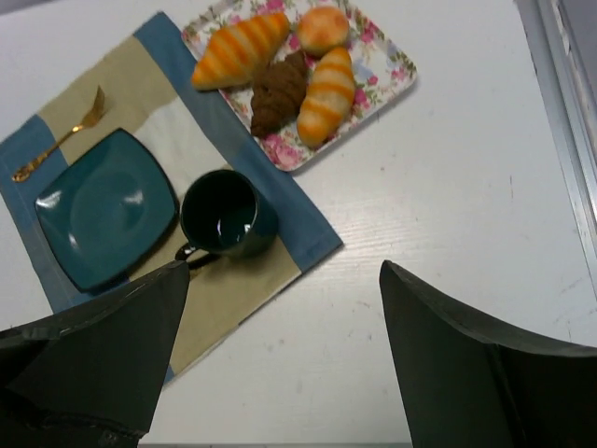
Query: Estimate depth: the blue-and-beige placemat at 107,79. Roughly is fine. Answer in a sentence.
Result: The blue-and-beige placemat at 107,79 has a depth from the camera of 56 centimeters.
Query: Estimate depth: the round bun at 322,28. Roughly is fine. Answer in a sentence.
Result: The round bun at 322,28 has a depth from the camera of 46 centimeters.
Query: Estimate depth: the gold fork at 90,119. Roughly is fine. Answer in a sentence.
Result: The gold fork at 90,119 has a depth from the camera of 55 centimeters.
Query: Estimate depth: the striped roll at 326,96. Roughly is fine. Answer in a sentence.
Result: The striped roll at 326,96 has a depth from the camera of 44 centimeters.
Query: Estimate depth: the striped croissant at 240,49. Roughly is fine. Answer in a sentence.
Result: The striped croissant at 240,49 has a depth from the camera of 46 centimeters.
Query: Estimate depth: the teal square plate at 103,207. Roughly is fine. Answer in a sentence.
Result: The teal square plate at 103,207 has a depth from the camera of 50 centimeters.
